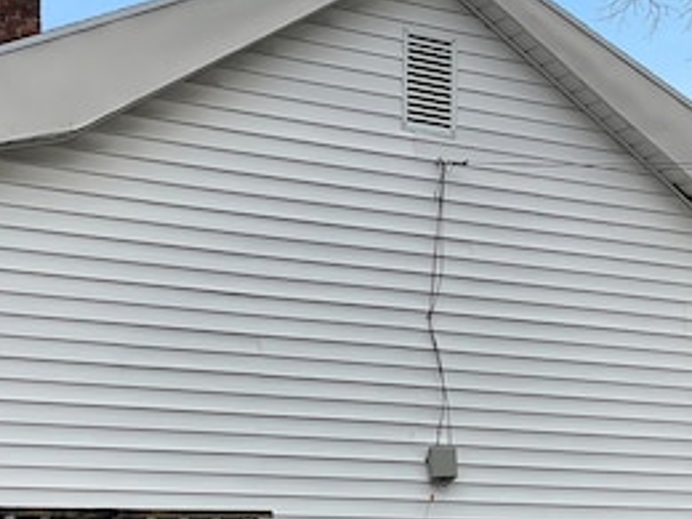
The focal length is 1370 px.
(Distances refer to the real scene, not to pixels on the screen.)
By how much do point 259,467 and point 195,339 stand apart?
0.89 meters

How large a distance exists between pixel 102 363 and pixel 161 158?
131cm

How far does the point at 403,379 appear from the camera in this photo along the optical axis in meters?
9.02

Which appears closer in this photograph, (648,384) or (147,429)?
(147,429)

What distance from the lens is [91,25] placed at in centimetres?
778

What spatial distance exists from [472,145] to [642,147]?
141 centimetres

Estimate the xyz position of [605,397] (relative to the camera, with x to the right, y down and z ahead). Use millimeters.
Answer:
(1811, 983, 9929)

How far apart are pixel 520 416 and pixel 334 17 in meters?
2.96

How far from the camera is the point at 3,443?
7.46m

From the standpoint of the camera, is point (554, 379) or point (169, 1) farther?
point (554, 379)

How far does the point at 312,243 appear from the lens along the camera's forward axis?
8.81m

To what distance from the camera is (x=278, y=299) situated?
8604 mm

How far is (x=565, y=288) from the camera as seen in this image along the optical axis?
9.85 meters

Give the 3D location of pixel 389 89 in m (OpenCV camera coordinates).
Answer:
(0.28, -1.13, 9.32)

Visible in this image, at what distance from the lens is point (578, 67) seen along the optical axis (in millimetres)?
9800

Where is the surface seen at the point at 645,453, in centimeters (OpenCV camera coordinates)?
(212, 140, 1009)

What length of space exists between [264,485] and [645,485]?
314cm

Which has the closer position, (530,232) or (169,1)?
(169,1)

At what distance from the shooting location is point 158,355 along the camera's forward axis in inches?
318

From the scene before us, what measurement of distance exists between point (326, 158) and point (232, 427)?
187 cm

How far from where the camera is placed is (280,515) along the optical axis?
839 cm
